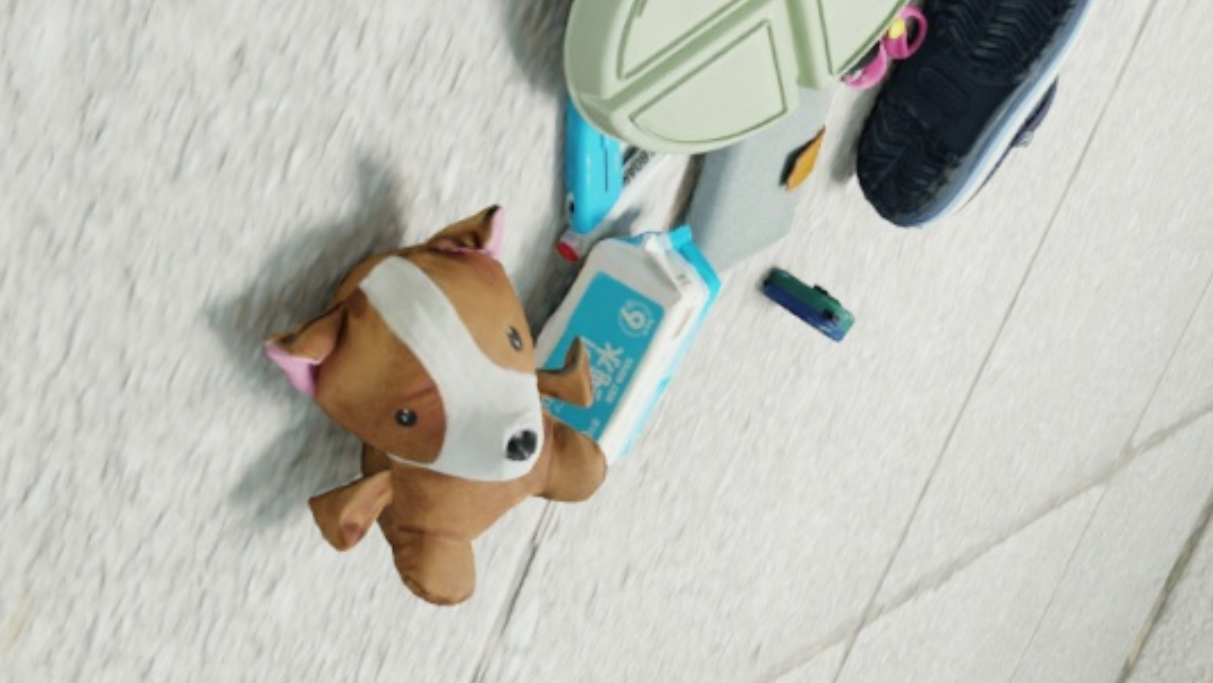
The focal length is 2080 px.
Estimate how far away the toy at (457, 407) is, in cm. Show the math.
Endpoints: (303, 322), (471, 597)
Real size ≈ 14.6 cm
Apparent size = √((471 − 303)² + (597 − 322)²) = 322 px
Distance = focal length × real size / apparent size = 2080 × 14.6 / 322 = 94.3 cm
